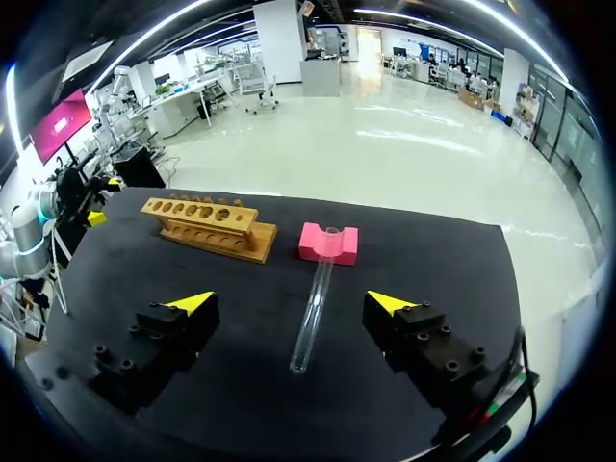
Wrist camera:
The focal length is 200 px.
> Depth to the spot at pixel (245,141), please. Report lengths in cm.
about 234.0 cm
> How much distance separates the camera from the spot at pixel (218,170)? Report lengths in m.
about 1.975 m
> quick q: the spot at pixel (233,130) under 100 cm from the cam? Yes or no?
no
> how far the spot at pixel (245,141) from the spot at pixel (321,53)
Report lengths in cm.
about 320.7 cm
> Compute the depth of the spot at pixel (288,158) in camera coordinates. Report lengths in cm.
about 197.3 cm
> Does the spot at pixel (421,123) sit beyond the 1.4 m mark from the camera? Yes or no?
yes
